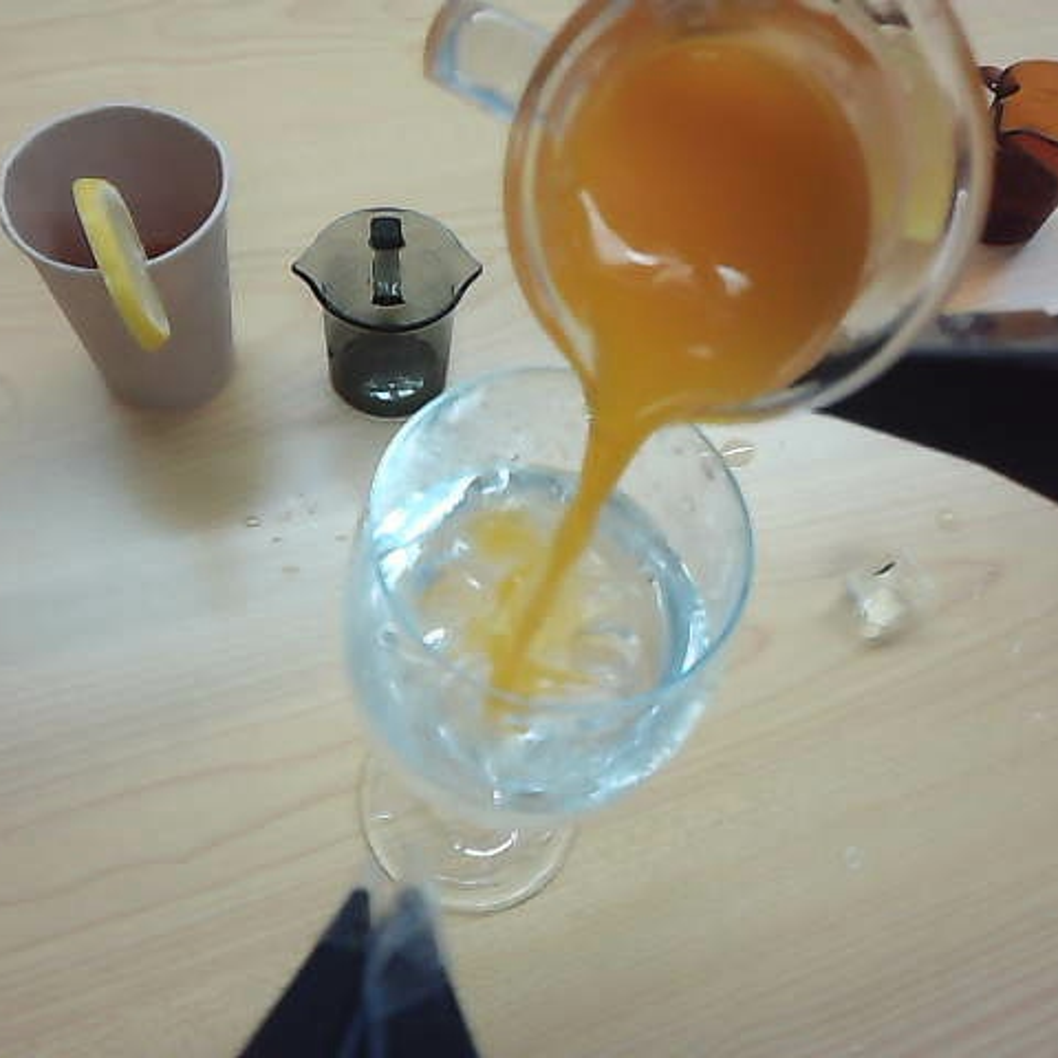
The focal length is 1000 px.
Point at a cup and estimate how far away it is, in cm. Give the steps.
Location: (166, 166)
Edge pixels: (112, 104), (119, 397)
Apparent size = sqrt((119 - 112)^2 + (397 - 104)^2) = 293 px
Actual size ≈ 10.6 cm
Depth = focal length * actual size / apparent size = 1000 * 10.6 / 293 = 36.2 cm
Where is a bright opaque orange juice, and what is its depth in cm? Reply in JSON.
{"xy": [702, 186], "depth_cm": 14.5}
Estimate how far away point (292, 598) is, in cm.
37.0
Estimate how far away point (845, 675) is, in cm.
37.3
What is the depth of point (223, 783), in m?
0.337
